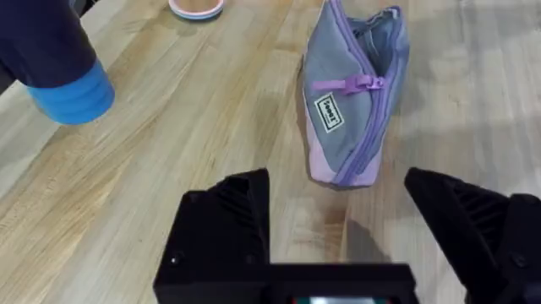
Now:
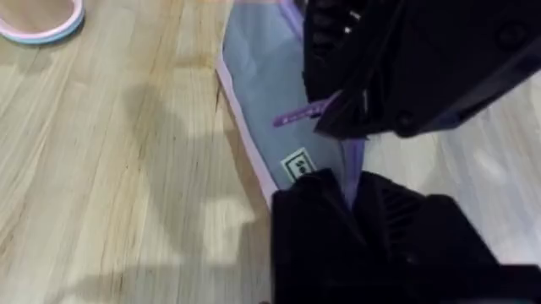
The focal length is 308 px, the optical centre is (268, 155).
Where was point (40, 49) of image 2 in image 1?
[190, 23]
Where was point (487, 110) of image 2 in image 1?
[521, 124]
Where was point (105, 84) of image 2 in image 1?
[226, 50]
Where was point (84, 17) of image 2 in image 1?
[222, 9]
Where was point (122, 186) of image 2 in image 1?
[225, 109]
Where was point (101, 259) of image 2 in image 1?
[204, 146]
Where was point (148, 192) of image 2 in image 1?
[241, 117]
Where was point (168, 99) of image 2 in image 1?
[265, 66]
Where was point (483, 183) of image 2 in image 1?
[504, 174]
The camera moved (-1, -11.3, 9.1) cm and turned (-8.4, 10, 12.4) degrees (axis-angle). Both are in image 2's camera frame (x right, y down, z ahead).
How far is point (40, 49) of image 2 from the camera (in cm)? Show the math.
In image 1: (190, 23)
Lens distortion: small
Corrected for the turn = (190, 23) rotated by (8.4, -10, -12.4) degrees = (84, -17)
Disparity in y = -17 − 49 = -66 px
Pixels from centre = -17 − 155 = -172 px
Depth = (focal length × move down − pixels from centre × move ahead) / disparity = (308 × (-11.3) − (-172) × 9.1) / (-66) = (-3480.4 − (-1565.2)) / (-66) = -1915.2 / (-66) = 29.0 cm
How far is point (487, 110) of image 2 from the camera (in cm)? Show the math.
In image 1: (521, 124)
Lens distortion: small
Corrected for the turn = (521, 124) rotated by (8.4, -10, -12.4) degrees = (433, 39)
Disparity in y = 39 − 110 = -71 px
Pixels from centre = 39 − 155 = -116 px
Depth = (focal length × move down − pixels from centre × move ahead) / disparity = (308 × (-11.3) − (-116) × 9.1) / (-71) = (-3480.4 − (-1055.6)) / (-71) = -2424.8 / (-71) = 34.2 cm
